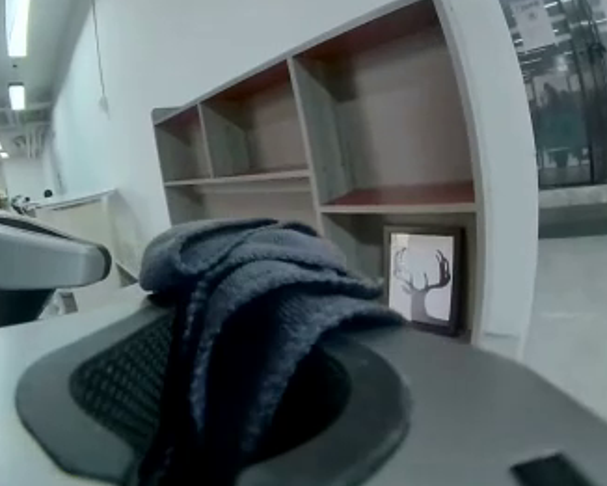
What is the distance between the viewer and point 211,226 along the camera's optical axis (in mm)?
103

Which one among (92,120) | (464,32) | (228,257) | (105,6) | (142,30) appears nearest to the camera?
(228,257)

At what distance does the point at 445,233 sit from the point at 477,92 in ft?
0.814

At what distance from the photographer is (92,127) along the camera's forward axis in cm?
162.3

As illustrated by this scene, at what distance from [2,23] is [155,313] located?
11.308ft

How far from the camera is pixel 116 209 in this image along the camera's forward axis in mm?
1670

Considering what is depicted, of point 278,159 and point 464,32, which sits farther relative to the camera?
point 278,159

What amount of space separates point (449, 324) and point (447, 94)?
1.355ft

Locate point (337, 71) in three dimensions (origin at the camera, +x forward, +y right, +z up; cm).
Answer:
(51.5, 8.7, 33.9)

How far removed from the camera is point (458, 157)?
46.4 cm

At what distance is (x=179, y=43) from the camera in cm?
76.7

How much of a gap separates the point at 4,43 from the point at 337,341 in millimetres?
3855

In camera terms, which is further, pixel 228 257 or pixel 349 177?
pixel 349 177

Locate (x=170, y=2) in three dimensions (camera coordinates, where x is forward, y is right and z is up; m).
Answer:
(0.717, -0.463, 0.891)

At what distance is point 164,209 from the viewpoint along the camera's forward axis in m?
1.191

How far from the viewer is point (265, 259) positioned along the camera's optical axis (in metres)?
0.094

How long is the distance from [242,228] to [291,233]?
1.9cm

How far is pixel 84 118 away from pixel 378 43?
7.959 ft

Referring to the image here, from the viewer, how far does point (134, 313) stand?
0.270ft

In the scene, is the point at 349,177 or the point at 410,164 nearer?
the point at 410,164

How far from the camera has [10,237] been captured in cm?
10.7

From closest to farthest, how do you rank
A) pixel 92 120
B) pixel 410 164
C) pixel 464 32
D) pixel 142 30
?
pixel 464 32 < pixel 410 164 < pixel 142 30 < pixel 92 120

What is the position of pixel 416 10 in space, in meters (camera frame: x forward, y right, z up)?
(0.310, 0.180, 0.303)
